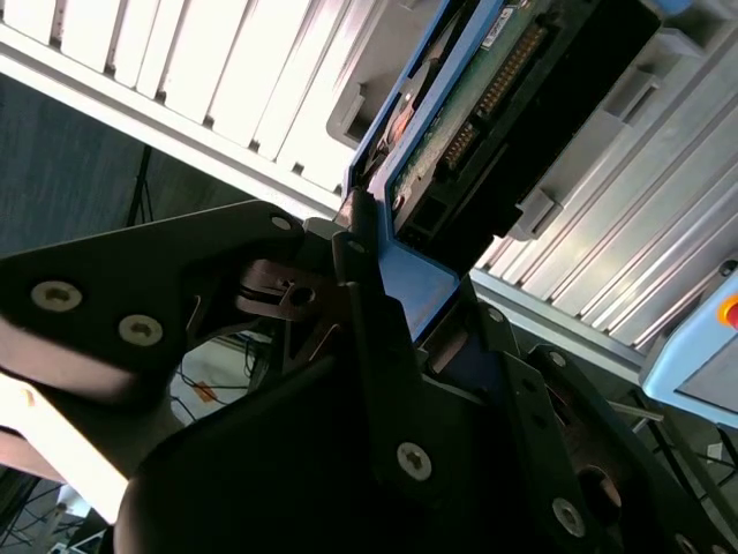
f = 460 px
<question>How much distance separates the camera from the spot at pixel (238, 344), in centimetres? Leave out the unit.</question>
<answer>135</answer>
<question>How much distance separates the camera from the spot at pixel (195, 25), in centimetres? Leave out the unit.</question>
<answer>33</answer>
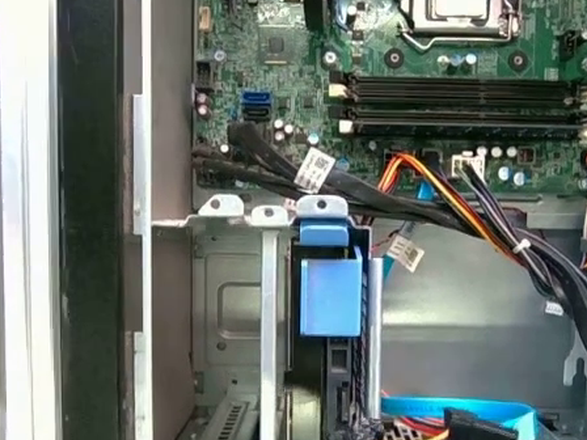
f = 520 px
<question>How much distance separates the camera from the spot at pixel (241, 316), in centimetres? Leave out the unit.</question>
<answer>33</answer>
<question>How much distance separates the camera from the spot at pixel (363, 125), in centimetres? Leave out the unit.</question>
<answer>29</answer>
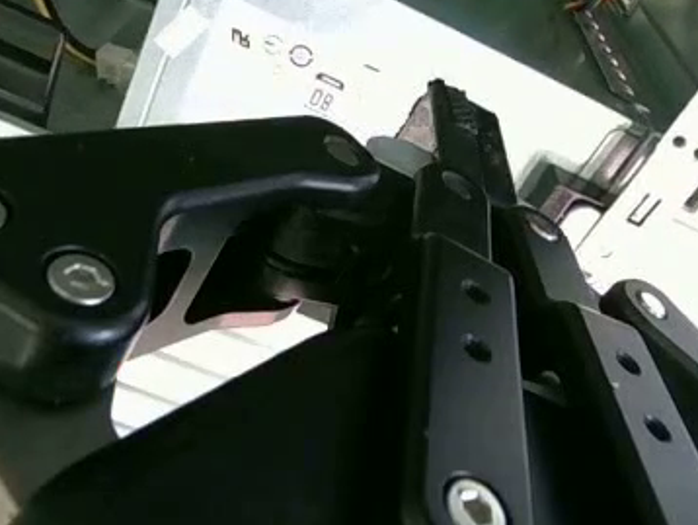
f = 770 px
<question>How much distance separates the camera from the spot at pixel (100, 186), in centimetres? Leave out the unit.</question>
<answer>9</answer>
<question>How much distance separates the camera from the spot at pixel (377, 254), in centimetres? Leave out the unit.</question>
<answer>11</answer>
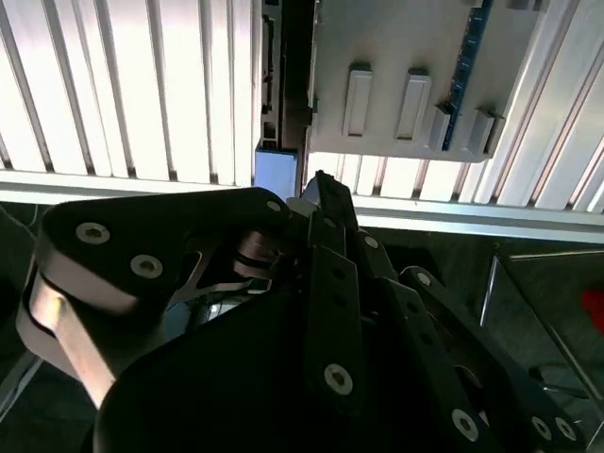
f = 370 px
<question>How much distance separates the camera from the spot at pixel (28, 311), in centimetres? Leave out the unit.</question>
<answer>8</answer>
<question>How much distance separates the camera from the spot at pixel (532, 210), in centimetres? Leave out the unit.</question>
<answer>37</answer>
